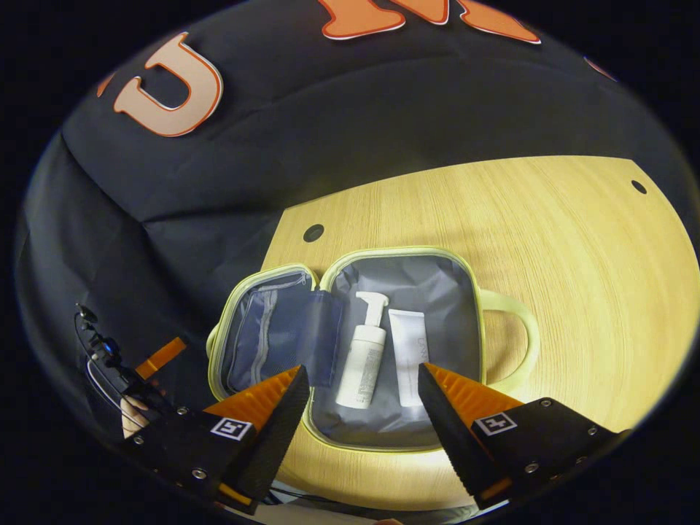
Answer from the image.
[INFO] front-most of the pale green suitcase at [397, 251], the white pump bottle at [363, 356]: the white pump bottle
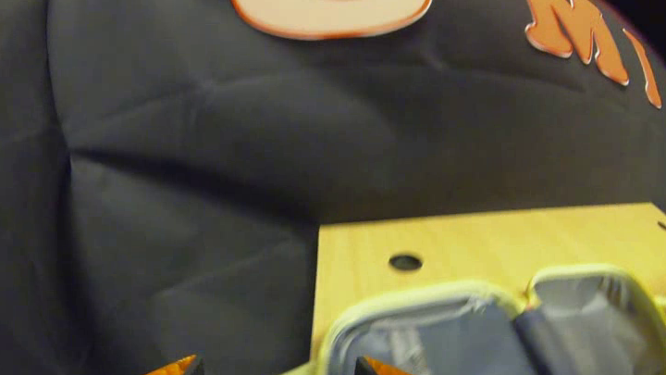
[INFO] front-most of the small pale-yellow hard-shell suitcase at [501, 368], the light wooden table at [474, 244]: the small pale-yellow hard-shell suitcase
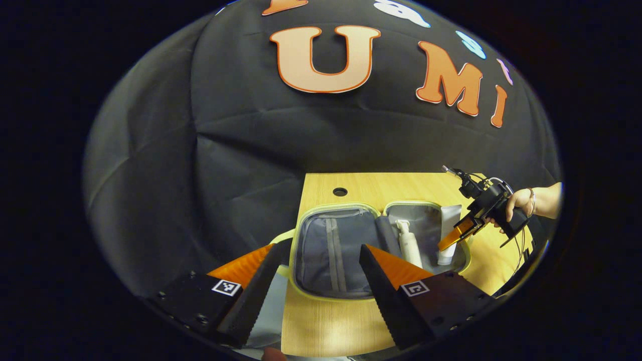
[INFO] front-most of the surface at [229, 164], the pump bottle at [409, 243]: the pump bottle at [409, 243]
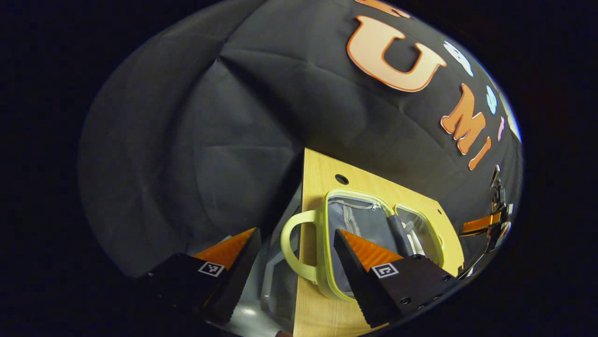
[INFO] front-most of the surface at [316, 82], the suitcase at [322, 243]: the suitcase at [322, 243]
